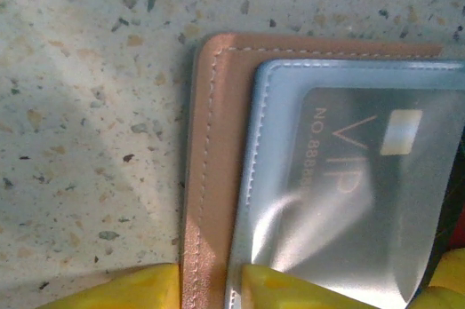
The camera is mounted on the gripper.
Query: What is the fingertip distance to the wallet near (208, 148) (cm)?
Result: 4.0
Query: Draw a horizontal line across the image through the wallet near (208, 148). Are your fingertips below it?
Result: yes
